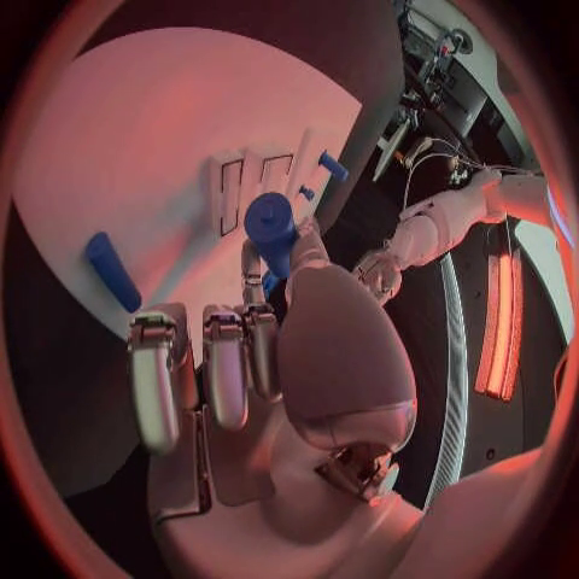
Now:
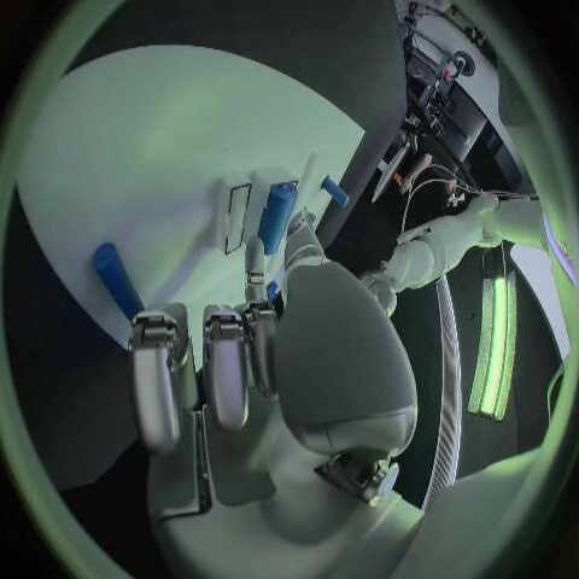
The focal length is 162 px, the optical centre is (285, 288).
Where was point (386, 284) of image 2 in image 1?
[390, 262]
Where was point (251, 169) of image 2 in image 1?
[243, 146]
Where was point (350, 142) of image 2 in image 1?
[347, 117]
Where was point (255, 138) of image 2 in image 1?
[245, 113]
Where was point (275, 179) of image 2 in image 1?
[268, 153]
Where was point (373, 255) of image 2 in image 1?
[375, 232]
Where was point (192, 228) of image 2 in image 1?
[185, 211]
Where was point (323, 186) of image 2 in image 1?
[321, 162]
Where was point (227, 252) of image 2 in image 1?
[222, 234]
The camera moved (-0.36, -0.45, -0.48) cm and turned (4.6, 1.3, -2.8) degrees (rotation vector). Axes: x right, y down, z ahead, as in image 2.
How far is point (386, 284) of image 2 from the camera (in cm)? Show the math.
In image 1: (390, 262)
Lens distortion: too large to triangulate
Depth by eye ≈ 33.6 cm
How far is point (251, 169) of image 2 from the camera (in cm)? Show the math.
In image 1: (243, 146)
Lens distortion: too large to triangulate
Depth by eye ≈ 11.5 cm
